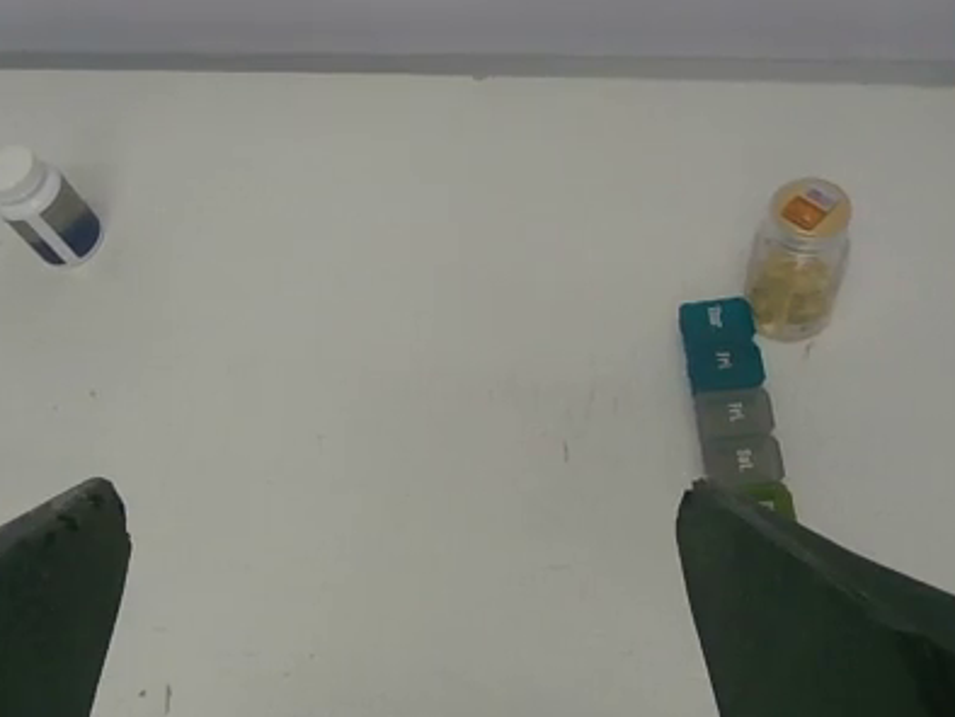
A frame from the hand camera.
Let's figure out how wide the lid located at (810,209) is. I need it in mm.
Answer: 38
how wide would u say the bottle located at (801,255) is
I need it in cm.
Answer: 4.5
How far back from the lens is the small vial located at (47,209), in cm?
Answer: 65.2
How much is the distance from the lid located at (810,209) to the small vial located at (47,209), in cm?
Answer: 49.0
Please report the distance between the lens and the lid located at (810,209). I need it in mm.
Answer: 474
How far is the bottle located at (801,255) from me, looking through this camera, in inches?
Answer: 19.1
